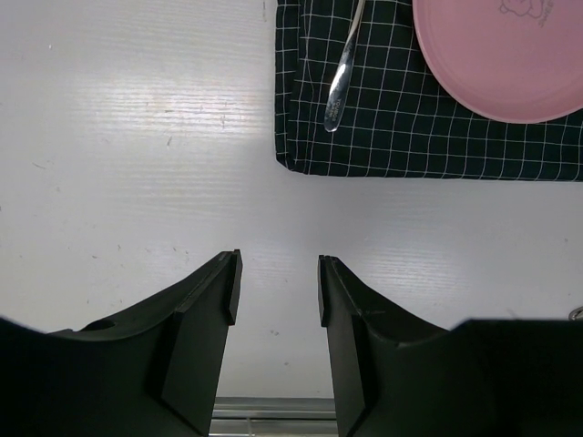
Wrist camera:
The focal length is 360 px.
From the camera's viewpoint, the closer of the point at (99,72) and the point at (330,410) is the point at (99,72).
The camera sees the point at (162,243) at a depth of 336 millimetres.
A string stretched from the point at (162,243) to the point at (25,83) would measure 172 millimetres.
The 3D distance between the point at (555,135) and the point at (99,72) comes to 395 millimetres.
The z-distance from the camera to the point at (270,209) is 331 millimetres.
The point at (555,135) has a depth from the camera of 314 millimetres.
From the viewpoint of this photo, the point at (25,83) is 291 millimetres away.
